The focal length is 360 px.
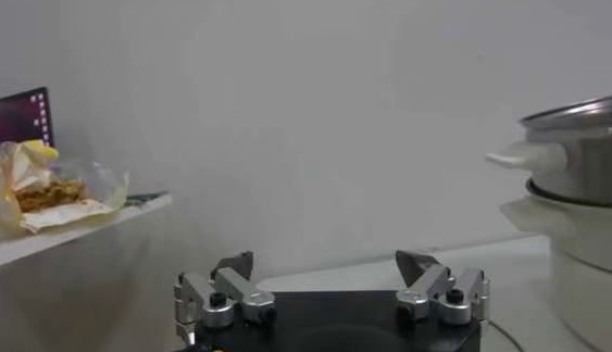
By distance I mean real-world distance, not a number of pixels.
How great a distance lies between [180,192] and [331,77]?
14.98 inches

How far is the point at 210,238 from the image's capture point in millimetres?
739

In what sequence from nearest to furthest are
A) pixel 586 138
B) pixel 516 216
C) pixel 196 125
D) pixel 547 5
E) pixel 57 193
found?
pixel 586 138 < pixel 516 216 < pixel 57 193 < pixel 547 5 < pixel 196 125

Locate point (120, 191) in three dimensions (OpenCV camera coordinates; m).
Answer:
(-0.258, 0.022, 0.495)

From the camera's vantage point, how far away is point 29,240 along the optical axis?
382 mm

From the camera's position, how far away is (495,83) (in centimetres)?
60.9

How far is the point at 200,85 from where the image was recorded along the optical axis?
2.301 ft

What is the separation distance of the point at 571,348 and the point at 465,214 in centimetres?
32.2

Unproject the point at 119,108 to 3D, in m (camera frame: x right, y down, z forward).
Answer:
(-0.388, -0.141, 0.739)

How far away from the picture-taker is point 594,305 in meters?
0.312

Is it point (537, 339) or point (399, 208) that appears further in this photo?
point (399, 208)

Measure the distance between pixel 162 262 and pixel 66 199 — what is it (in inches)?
14.51

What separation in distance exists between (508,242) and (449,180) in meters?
0.143

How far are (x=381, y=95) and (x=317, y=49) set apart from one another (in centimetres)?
14.2

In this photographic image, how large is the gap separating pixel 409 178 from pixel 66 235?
0.531 meters

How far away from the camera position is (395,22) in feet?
2.048

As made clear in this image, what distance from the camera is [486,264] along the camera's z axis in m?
0.555

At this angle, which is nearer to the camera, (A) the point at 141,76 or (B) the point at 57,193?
(B) the point at 57,193

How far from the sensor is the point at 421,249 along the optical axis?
66.7cm

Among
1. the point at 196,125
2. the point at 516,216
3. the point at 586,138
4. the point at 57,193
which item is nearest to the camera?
the point at 586,138

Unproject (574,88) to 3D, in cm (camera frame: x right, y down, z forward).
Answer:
(44.3, -14.4, 58.9)

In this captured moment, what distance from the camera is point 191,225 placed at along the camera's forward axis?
0.743m

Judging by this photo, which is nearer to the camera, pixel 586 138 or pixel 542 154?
pixel 586 138
